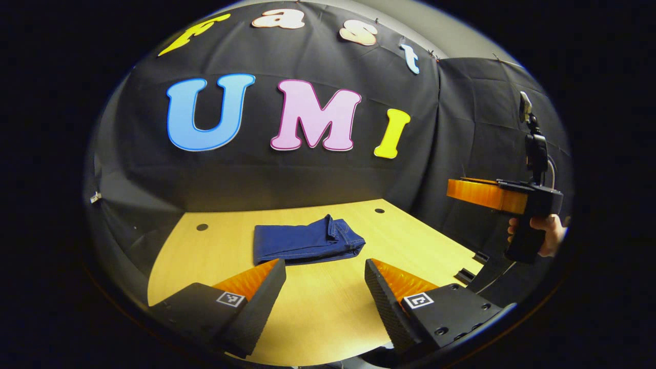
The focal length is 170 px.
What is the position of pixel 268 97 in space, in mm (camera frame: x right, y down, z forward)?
(-180, -316, 408)

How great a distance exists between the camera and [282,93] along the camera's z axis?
16.45 inches

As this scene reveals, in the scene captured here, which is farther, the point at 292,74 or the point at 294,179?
the point at 294,179

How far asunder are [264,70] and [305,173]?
1.463 ft

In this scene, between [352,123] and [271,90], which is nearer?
[271,90]

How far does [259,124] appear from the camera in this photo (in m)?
0.446

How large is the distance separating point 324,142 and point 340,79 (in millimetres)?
270

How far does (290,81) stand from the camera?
39.8cm

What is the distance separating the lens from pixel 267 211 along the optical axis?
24.47 inches

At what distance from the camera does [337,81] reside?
17.77 inches

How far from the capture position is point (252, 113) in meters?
0.418

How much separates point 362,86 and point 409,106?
0.292 metres

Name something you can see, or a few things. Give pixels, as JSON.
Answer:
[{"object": "black cloth wall", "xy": [307, 179]}]

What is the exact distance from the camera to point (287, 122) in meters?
0.472

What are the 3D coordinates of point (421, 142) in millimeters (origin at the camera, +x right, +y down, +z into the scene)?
(523, -291, 780)

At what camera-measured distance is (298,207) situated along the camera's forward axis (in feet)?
2.216

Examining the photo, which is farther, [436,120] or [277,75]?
[436,120]

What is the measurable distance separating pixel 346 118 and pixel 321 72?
215mm
